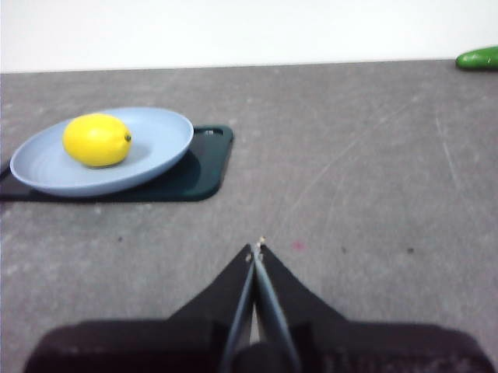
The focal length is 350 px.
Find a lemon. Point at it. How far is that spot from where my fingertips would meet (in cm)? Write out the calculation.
Where the fingertips would meet: at (258, 269), depth ≈ 12.3 cm
Lemon: at (96, 139), depth ≈ 37.4 cm
Forward = object depth − fingertip depth = 37.4 − 12.3 = 25.1 cm
Right of the fingertips ≈ -17.0 cm
Down from the fingertips ≈ -7.8 cm
Straight-line distance = √(forward² + right² + down²) = √(25.1² + (-17.0)² + (-7.8)²) = 31.3 cm
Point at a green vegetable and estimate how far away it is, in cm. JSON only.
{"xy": [479, 58], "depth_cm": 61.5}
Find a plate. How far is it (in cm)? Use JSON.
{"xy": [42, 165], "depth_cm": 40.3}
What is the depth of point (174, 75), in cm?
70.8
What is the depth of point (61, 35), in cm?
74.3
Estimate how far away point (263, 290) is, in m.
0.105
